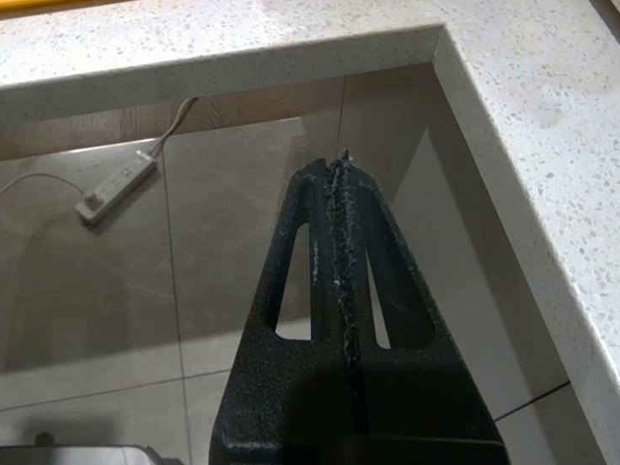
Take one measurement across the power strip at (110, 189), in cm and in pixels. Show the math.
Real size: about 21.0 cm
Endpoints: (81, 217), (147, 154)
Apparent size = sqrt((147 - 81)^2 + (217 - 154)^2) = 91 px
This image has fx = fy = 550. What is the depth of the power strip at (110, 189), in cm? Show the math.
Distance from the camera = focal length * real size / apparent size = 550 * 21.0 / 91 = 126.9 cm
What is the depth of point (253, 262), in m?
1.18
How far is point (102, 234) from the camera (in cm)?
121.2
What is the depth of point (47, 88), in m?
0.35
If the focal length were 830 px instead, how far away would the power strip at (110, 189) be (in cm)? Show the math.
Distance from the camera = focal length * real size / apparent size = 830 * 21.0 / 91 = 191.5 cm
